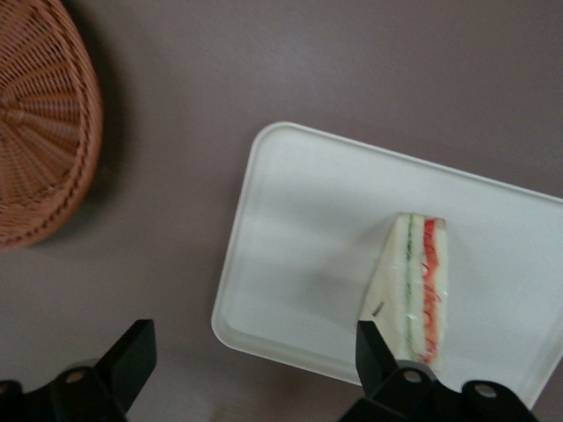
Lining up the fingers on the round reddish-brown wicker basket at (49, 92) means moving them 222 mm left and 144 mm up.
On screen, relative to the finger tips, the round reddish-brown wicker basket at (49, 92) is higher.
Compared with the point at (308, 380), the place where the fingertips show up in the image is higher.
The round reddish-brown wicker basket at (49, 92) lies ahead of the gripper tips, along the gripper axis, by 205 mm.
